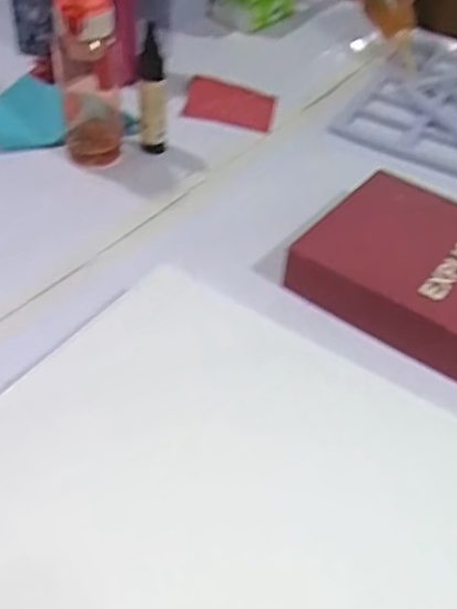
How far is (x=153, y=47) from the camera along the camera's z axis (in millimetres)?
810

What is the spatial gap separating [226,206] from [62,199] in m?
0.20

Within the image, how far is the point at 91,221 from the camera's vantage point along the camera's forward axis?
762 mm

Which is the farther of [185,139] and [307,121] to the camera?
[307,121]

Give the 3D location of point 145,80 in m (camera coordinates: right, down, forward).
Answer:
(-0.105, -0.281, 0.842)

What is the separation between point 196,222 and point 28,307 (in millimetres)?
248

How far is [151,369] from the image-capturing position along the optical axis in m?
0.56

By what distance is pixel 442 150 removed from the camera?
0.99 m

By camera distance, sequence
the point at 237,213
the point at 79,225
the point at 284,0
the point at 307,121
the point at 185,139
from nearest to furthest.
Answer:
the point at 79,225 < the point at 237,213 < the point at 185,139 < the point at 307,121 < the point at 284,0

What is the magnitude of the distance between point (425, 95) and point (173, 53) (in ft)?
1.41

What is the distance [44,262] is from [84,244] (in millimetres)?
57

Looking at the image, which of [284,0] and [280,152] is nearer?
[280,152]

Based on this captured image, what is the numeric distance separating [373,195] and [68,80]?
52.1cm

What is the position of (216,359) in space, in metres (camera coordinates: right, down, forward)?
(-0.011, 0.050, 0.577)

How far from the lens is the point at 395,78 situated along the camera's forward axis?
112.3 cm

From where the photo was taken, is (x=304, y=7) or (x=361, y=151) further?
(x=304, y=7)

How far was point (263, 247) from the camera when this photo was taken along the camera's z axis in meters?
0.81

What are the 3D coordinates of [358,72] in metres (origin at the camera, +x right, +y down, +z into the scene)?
(0.223, -0.394, 1.141)

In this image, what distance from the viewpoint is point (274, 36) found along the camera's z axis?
1.21 metres

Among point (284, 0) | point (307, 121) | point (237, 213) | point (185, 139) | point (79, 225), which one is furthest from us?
point (284, 0)

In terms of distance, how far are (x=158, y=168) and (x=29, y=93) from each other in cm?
20.5

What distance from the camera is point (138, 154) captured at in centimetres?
87.7

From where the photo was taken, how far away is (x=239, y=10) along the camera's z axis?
122.3cm
